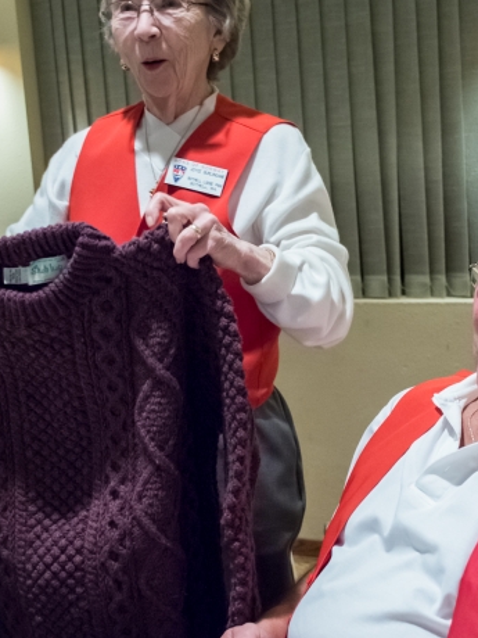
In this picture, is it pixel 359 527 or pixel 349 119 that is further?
pixel 349 119

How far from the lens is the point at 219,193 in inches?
71.2

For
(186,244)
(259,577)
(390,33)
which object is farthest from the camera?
(390,33)

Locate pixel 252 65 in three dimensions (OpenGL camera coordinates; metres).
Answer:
(0.05, 0.95, -3.77)

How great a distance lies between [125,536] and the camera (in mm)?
1481

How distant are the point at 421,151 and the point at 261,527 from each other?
2.11 metres

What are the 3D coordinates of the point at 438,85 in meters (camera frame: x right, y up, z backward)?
(0.69, 0.81, -3.48)

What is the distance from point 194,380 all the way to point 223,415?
79 millimetres

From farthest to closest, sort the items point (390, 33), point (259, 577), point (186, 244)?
point (390, 33)
point (259, 577)
point (186, 244)

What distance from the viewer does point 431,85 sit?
3.48 m

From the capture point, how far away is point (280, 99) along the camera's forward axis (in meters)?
3.76

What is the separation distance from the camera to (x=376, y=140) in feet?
11.8

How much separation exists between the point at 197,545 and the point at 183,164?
693 millimetres

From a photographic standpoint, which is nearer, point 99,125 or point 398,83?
point 99,125

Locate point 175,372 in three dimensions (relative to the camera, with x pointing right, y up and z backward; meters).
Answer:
(-0.09, -0.08, -1.48)

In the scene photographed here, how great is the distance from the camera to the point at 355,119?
3.64 meters

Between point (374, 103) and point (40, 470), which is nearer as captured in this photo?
point (40, 470)

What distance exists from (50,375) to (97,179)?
1.81ft

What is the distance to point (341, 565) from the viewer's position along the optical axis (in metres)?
1.53

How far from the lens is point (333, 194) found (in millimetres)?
3708

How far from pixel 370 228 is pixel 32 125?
1459mm

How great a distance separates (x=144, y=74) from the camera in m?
1.88

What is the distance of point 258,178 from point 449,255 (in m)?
1.90
